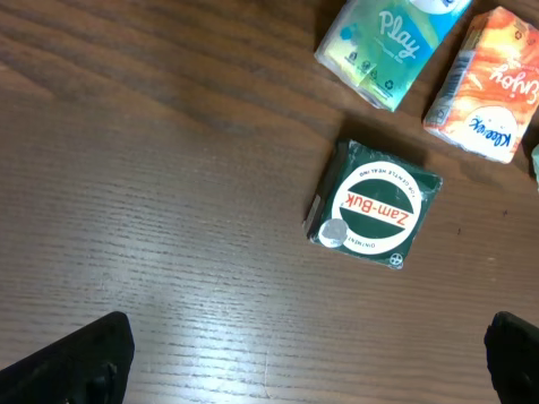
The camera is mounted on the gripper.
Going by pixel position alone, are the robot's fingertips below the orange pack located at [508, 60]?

Yes.

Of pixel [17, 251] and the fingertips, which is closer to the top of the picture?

Pixel [17, 251] is nearer the top of the picture than the fingertips.

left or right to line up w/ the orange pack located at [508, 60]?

Going by the photo, right.

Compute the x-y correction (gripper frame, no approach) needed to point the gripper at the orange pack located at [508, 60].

Go 0.113 meters right and 0.055 meters up.

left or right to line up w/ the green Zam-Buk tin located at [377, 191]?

Going by the photo, right.

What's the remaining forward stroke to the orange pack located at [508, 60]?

Estimated 0.146 meters.

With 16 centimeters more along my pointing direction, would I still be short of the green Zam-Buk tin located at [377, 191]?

No

